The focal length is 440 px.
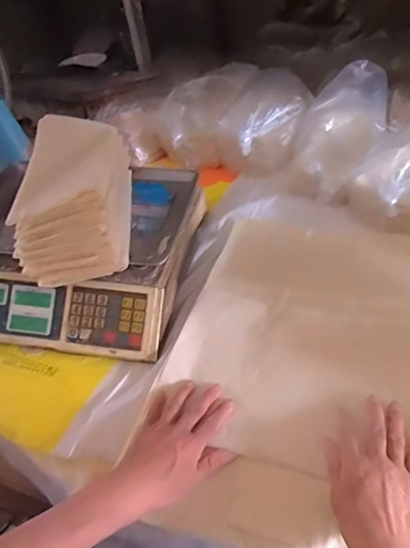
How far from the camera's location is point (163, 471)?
0.43 meters

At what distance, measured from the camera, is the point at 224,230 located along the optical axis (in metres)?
0.74

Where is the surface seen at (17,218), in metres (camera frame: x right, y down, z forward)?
(-0.215, -0.064, 0.530)

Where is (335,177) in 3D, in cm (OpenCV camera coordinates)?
(22.4, -16.6, 74.0)

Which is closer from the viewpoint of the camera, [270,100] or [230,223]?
[230,223]

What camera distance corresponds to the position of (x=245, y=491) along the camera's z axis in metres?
0.45

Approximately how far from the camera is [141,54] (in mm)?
1194

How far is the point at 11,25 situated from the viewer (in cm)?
133.2

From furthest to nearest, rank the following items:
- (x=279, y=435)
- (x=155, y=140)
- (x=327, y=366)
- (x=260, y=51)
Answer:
(x=260, y=51), (x=155, y=140), (x=327, y=366), (x=279, y=435)

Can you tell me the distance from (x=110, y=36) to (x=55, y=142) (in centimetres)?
118.0

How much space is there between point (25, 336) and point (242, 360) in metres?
0.30

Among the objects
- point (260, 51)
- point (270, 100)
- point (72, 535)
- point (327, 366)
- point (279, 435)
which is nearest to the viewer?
point (72, 535)

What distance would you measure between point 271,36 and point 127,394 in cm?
122.7

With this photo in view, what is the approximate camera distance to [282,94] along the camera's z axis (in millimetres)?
854

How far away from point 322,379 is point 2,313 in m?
0.44

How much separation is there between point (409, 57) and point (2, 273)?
106.1 cm

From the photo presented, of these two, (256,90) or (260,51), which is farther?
(260,51)

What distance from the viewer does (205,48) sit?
142.0 cm

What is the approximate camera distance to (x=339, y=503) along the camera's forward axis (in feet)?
1.29

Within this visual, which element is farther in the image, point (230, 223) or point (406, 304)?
point (230, 223)

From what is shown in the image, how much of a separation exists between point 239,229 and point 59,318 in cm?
31.3

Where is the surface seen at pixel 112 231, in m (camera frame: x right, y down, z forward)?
(-0.112, -0.052, 0.552)

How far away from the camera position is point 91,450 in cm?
49.5
